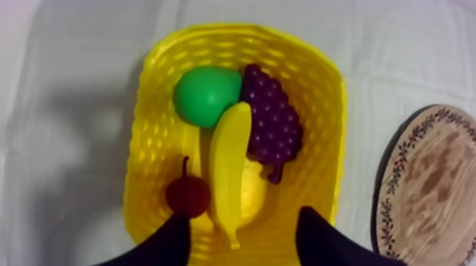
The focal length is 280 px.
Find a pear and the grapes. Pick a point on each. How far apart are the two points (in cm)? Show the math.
Pear: at (205, 95), depth ≈ 29.0 cm
Grapes: at (273, 127), depth ≈ 30.8 cm
Difference across the image ≈ 8.2 cm
Depth difference = 30.8 - 29.0 = 1.8 cm
Straight-line distance = sqrt(difference across the image^2 + depth difference^2) = sqrt(8.2^2 + 1.8^2) = 8.4 cm
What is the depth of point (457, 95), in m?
0.378
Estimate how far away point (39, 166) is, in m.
0.328
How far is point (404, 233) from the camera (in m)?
0.340
